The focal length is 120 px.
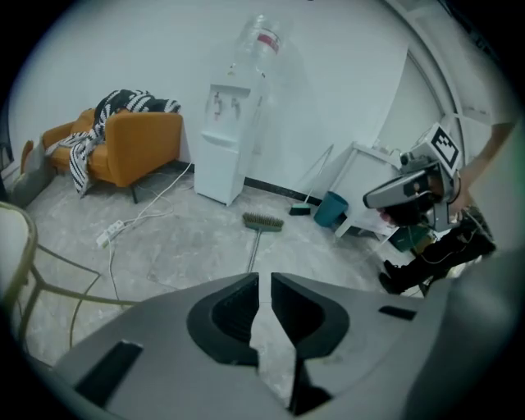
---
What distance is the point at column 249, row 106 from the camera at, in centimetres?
53.0 cm
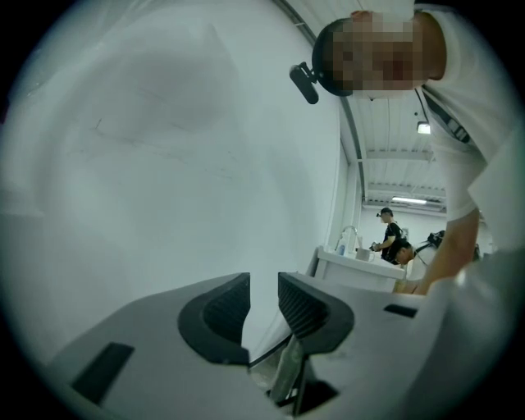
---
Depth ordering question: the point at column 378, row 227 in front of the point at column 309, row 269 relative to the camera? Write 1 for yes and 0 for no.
0
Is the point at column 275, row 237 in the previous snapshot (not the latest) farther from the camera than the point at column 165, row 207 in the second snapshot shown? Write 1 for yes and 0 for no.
1
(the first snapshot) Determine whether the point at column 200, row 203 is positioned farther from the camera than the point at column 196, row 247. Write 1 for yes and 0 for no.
1
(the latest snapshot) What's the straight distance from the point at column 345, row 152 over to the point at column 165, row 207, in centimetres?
298.6 cm
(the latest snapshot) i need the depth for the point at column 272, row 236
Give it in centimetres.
41.6 cm
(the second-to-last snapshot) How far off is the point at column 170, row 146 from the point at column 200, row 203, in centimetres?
58.7 cm
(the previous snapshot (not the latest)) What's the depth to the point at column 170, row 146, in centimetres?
81.9 cm
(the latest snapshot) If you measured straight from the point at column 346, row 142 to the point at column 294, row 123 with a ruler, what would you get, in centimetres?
224.9 cm
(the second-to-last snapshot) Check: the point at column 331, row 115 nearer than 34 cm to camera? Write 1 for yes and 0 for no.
0
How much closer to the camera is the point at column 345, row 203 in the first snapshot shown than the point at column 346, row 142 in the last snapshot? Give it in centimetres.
88.4 cm
